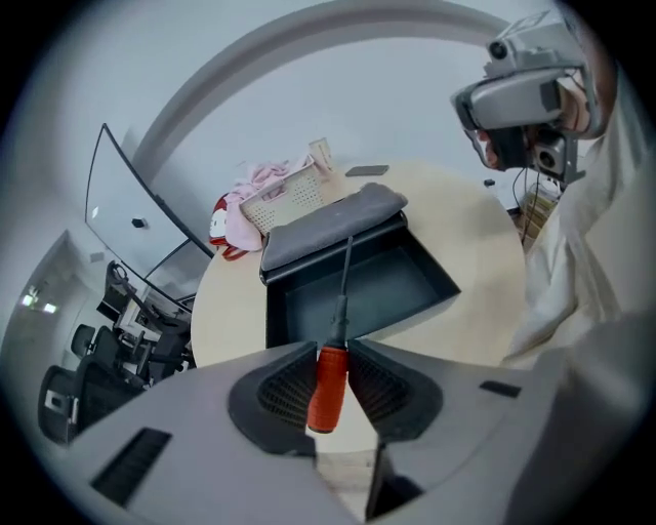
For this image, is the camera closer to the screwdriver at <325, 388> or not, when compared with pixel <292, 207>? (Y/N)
Y
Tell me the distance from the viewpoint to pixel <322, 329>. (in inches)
8.7 in or so.
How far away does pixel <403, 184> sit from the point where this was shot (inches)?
15.8 in from the camera.
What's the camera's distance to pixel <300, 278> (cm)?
Depth: 25.7 cm.
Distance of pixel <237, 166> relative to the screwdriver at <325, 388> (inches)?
40.3 in
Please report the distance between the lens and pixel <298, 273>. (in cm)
23.4 cm from the camera.
